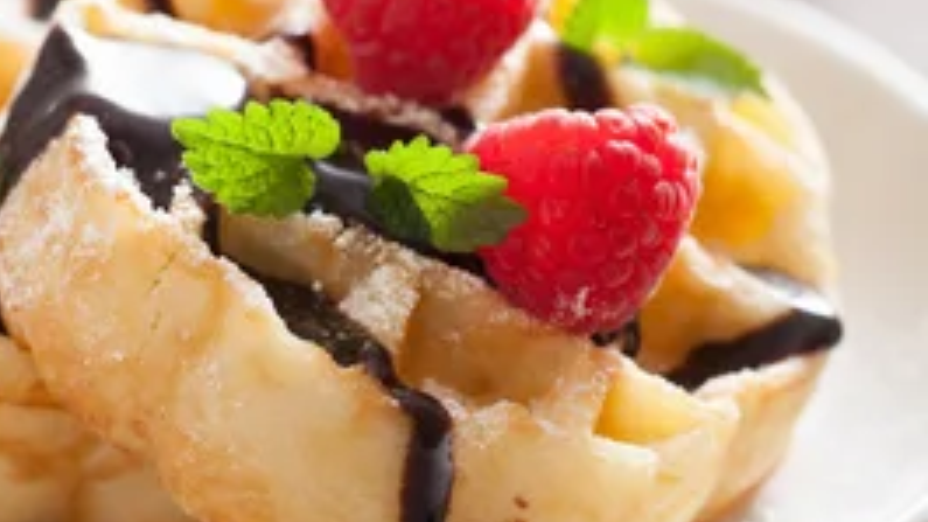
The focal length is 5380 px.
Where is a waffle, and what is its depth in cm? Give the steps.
Position in the image: (383, 320)
Edge pixels: (12, 152), (782, 453)
Apparent size = sqrt((782 - 12)**2 + (453 - 152)**2) = 827 px
Physical size ~ 8.1 cm
Depth = focal length * physical size / apparent size = 5380 * 8.1 / 827 = 52.7 cm
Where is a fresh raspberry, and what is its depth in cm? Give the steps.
Position in the image: (590, 211)
Edge pixels: (562, 327), (614, 110)
Apparent size = sqrt((614 - 562)**2 + (327 - 110)**2) = 223 px
Physical size ~ 2.2 cm
Depth = focal length * physical size / apparent size = 5380 * 2.2 / 223 = 53.1 cm
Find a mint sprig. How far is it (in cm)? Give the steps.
Position in the image: (397, 176)
Edge pixels: (173, 131), (523, 215)
Apparent size = sqrt((523 - 173)**2 + (215 - 131)**2) = 360 px
Physical size ~ 3.5 cm
Depth = focal length * physical size / apparent size = 5380 * 3.5 / 360 = 52.3 cm
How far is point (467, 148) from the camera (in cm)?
53.8
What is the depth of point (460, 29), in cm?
54.7
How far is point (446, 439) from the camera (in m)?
0.52
